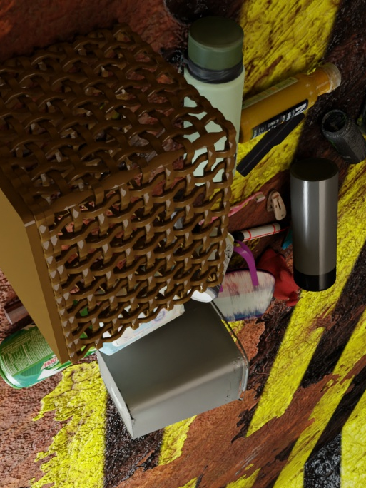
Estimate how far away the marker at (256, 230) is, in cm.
122.2
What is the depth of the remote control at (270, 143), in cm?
103.9
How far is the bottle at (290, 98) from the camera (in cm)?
95.4
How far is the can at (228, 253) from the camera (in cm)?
108.9
